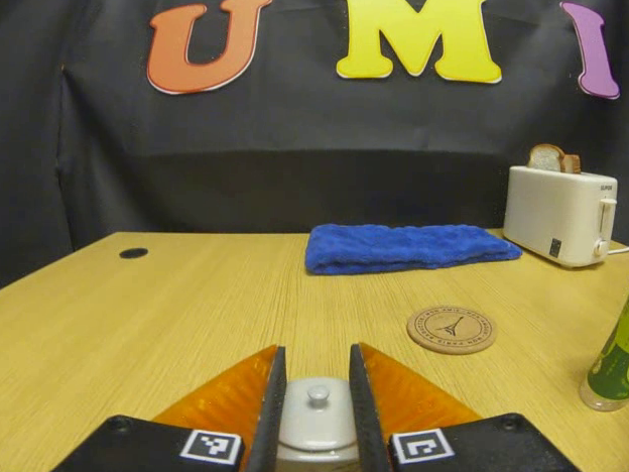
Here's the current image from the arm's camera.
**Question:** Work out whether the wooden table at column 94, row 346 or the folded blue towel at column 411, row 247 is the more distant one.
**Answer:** The folded blue towel

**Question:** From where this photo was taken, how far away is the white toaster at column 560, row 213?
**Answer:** 37.6 cm

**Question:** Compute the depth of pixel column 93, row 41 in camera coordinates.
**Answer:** 53.7 cm

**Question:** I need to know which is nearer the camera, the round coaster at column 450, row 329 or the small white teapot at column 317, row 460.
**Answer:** The small white teapot

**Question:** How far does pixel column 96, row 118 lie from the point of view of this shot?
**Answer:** 59.2 cm

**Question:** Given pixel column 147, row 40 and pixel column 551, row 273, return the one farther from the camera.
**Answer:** Pixel column 147, row 40

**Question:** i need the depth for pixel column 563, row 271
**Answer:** 37.6 cm

